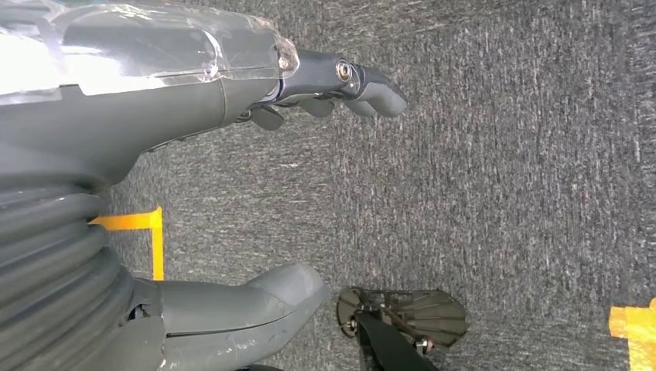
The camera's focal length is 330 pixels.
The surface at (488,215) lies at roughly 16 inches from the camera.
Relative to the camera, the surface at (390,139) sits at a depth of 18 inches.
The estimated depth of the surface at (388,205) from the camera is 18 inches.
